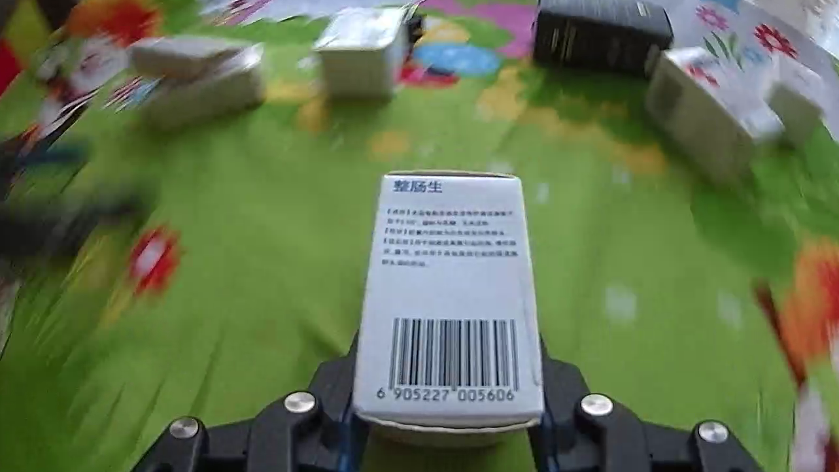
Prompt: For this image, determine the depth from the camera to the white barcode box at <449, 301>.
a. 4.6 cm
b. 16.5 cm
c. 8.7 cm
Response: c

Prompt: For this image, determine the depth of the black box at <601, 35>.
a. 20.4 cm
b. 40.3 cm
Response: a

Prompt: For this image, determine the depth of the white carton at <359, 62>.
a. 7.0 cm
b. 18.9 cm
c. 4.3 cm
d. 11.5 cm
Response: b

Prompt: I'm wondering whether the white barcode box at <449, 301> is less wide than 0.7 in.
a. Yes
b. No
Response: b

